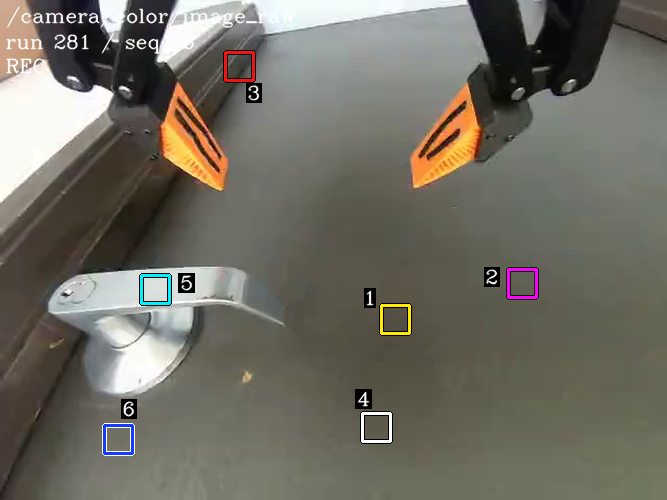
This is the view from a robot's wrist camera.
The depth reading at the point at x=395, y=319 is 7.2 inches.
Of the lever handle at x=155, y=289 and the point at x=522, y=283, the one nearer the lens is the lever handle at x=155, y=289.
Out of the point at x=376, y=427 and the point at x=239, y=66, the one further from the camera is the point at x=239, y=66.
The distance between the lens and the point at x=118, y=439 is 6.1 inches.
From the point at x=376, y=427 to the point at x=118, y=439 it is 6.5 inches.
